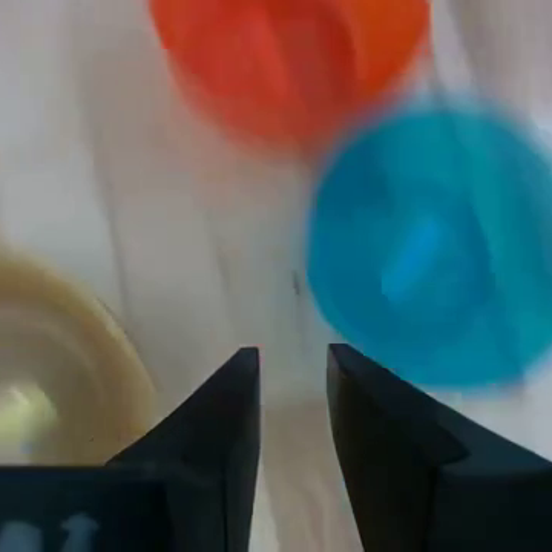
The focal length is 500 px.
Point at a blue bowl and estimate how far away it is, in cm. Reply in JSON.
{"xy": [450, 246], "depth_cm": 24.5}
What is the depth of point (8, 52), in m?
0.225
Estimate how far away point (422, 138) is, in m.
0.252
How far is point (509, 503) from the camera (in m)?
0.044
